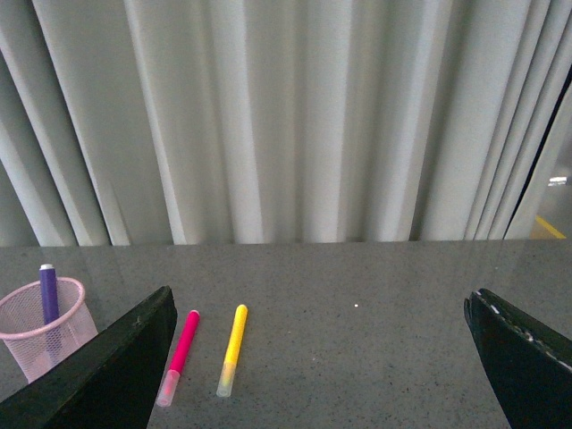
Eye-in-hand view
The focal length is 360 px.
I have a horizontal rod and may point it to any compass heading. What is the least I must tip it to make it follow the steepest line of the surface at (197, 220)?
87°.
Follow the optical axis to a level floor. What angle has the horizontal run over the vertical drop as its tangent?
63°.
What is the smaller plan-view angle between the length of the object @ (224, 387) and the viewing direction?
4°.
